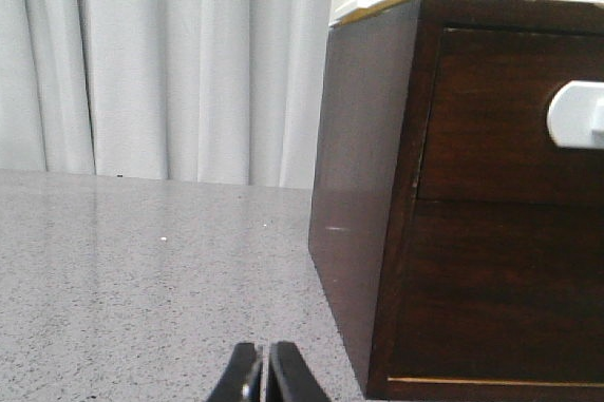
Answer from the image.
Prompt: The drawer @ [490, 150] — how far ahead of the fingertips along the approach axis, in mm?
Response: about 154 millimetres

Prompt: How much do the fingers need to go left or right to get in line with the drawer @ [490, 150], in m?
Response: 0.111 metres right

